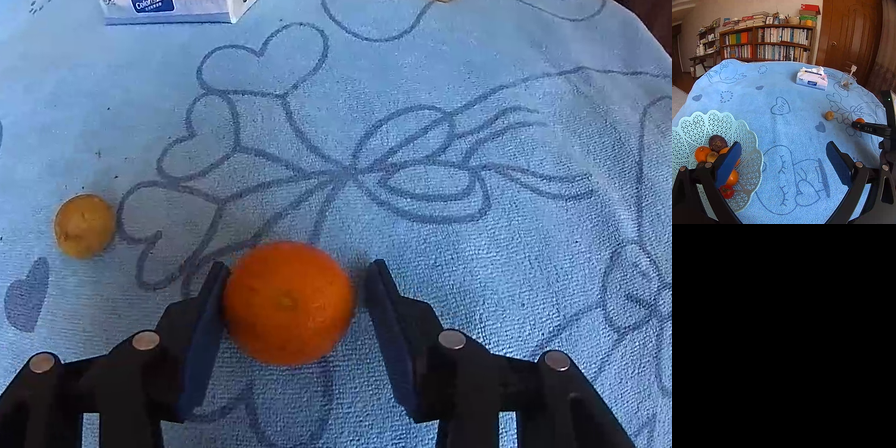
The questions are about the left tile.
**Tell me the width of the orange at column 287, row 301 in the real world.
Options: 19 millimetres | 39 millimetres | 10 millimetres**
39 millimetres

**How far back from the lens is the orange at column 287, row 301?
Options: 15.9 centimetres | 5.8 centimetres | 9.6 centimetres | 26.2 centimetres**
9.6 centimetres

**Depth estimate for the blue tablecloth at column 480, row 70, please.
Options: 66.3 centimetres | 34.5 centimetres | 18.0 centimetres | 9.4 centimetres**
18.0 centimetres

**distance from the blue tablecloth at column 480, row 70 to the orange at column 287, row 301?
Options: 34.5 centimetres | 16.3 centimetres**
16.3 centimetres

